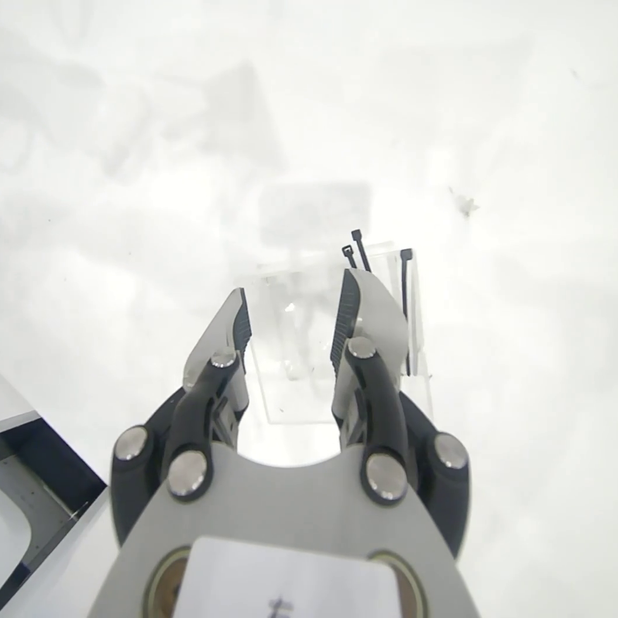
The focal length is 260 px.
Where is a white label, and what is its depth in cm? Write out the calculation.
Pixel: (289, 580)
Edges: (183, 577), (397, 577)
Size in pixels = 397 − 183 = 214 px
Real size ≈ 3.6 cm
Depth = focal length × real size / size in pixels = 260 × 3.6 / 214 = 4.4 cm
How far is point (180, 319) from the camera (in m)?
0.205
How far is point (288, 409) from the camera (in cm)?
20.2
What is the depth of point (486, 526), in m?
0.186
